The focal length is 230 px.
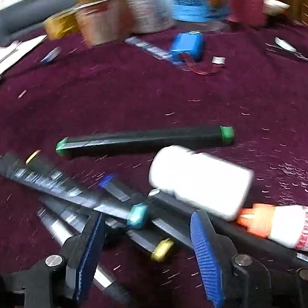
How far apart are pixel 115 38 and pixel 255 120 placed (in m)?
0.268

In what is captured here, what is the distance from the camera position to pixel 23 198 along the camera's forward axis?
0.170m

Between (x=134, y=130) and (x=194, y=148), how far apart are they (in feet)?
0.193

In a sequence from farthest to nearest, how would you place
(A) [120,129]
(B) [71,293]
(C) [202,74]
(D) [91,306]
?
(C) [202,74]
(A) [120,129]
(D) [91,306]
(B) [71,293]

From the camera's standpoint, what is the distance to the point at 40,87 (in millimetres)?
290

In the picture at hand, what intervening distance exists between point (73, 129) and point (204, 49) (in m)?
0.208

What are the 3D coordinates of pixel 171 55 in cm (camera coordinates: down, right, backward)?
(-12.6, 2.3, -26.9)

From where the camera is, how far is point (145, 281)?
0.119m

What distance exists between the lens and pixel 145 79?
0.256 meters

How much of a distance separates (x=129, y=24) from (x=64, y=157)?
0.267m

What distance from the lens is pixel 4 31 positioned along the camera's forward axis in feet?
3.787

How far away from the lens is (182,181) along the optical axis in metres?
0.130

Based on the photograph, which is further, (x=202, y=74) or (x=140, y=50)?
(x=140, y=50)

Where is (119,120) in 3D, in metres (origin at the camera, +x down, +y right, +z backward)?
(-0.032, -0.033, -0.216)

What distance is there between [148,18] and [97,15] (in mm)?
84

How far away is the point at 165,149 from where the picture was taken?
15.0cm

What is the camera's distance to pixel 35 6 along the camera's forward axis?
1.094 meters

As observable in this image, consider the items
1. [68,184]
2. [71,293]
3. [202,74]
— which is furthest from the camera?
[202,74]

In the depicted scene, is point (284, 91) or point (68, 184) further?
point (284, 91)

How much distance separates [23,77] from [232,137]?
1.158 ft

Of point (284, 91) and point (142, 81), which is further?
point (142, 81)

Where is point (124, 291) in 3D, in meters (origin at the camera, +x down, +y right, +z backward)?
(0.082, -0.017, -0.117)

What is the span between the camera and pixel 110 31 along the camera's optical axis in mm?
325
